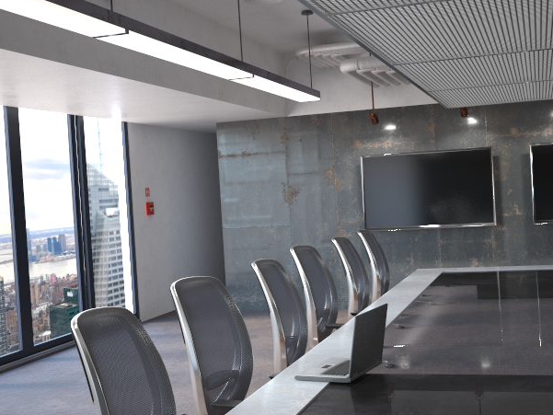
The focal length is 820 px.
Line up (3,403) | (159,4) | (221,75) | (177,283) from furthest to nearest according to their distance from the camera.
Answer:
(159,4)
(3,403)
(221,75)
(177,283)

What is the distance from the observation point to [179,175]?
11.8 m

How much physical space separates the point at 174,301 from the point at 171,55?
190 centimetres

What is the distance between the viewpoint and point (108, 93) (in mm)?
7385

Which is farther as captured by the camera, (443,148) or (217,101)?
(443,148)

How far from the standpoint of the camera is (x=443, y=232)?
10095 mm

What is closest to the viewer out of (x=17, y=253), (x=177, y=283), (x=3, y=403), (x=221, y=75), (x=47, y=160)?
(x=177, y=283)

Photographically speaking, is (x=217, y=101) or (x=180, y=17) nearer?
(x=180, y=17)

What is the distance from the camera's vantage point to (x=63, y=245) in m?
9.08

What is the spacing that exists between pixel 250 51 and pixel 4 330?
4.08m

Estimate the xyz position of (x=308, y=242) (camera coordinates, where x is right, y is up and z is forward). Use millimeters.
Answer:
(421, -456, 10638)

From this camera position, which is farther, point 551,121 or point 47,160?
point 551,121

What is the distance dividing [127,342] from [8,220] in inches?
219

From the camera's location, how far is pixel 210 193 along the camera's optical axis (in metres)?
12.9

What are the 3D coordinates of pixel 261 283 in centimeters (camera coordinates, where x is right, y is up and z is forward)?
(-8, -43, 461)

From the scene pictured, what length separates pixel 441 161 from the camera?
9.95 m

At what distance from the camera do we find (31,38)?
5354mm

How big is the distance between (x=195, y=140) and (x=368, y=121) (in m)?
3.20

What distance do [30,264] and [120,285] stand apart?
177 centimetres

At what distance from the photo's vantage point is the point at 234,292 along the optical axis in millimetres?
10989

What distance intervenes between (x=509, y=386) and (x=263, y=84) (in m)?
4.05

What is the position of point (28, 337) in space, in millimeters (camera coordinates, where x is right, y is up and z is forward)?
(-2521, -1322, 8365)

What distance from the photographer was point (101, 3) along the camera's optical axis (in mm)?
6239
